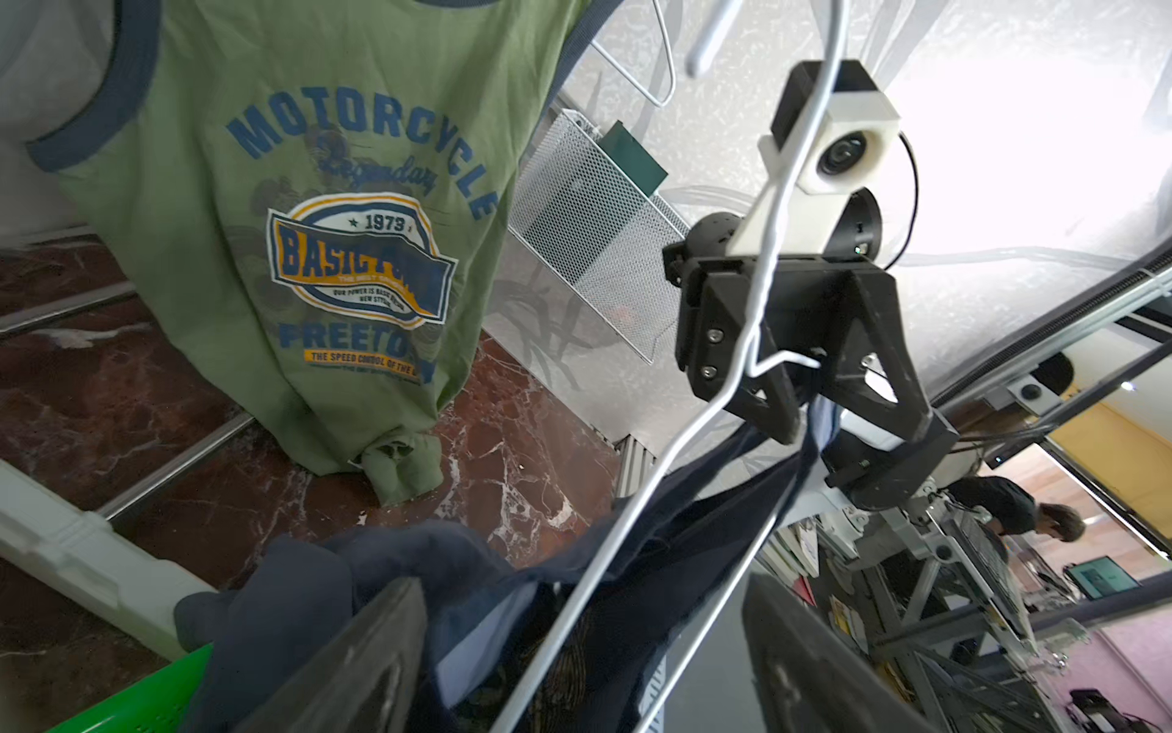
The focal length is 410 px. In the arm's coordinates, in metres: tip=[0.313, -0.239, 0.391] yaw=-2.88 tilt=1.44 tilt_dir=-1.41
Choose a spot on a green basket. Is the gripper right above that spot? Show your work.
Green basket: at (148, 708)
Where the gripper would land: below the image
Offset right in the image ≈ -0.079 m
Offset up in the image ≈ 0.029 m
Image right, in the arm's axes = (cos(yaw), sin(yaw)) = (cos(-2.88), sin(-2.88)) = (-0.966, -0.259)
Image up, in the arm's axes = (-sin(yaw), cos(yaw)) = (0.259, -0.966)
Move = offset right × image right + offset up × image up = -0.079 × (-0.966, -0.259) + 0.029 × (0.259, -0.966) = (0.084, -0.008) m
New position = tip + move = (0.313, -0.239) + (0.084, -0.008) = (0.397, -0.247) m
Distance to move = √(0.084² + (-0.008)²) = 0.084 m
Lined up (within 0.02 m)? 0.084 ≥ 0.02, so no
